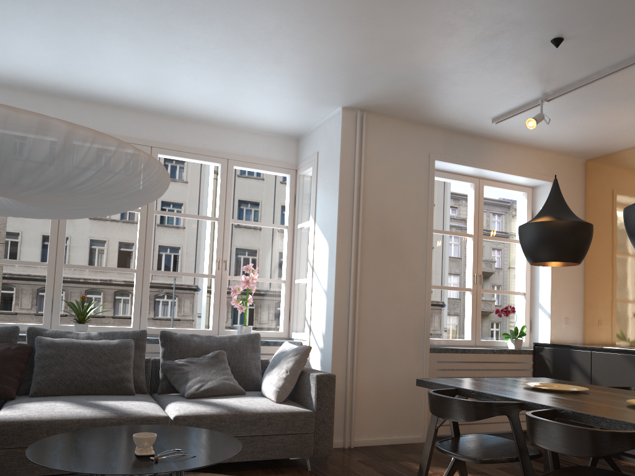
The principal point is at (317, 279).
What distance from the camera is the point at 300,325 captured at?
2979cm

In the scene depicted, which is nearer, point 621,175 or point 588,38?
point 588,38

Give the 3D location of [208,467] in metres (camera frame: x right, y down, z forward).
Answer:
(-0.73, 1.26, 3.68)

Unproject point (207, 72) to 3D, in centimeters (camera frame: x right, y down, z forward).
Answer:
(-81, -151, 402)

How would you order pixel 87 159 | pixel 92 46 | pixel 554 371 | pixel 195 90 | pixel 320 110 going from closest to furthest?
pixel 87 159, pixel 92 46, pixel 195 90, pixel 320 110, pixel 554 371

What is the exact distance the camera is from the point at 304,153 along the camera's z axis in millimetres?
5267

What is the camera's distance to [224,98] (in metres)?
4.48

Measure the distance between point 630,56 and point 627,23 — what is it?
448 millimetres

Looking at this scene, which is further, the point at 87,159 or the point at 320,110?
the point at 320,110

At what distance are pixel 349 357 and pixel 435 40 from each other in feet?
7.89

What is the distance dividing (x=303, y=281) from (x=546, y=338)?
2.49 meters

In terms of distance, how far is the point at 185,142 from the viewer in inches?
195

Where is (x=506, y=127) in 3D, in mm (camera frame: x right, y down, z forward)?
(1678, -1345, 4875)

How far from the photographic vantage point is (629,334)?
5.14 m

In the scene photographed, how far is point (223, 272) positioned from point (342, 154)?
1531 mm

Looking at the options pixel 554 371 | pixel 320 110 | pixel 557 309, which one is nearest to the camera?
pixel 320 110

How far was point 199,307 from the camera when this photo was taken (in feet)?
185

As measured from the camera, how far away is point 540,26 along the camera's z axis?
3.20 meters

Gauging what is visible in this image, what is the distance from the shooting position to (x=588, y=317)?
5.56m

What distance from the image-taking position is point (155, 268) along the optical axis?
185 ft

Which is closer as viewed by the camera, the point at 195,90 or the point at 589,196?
the point at 195,90

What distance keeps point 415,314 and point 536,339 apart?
5.23 ft

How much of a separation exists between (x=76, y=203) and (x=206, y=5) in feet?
5.20
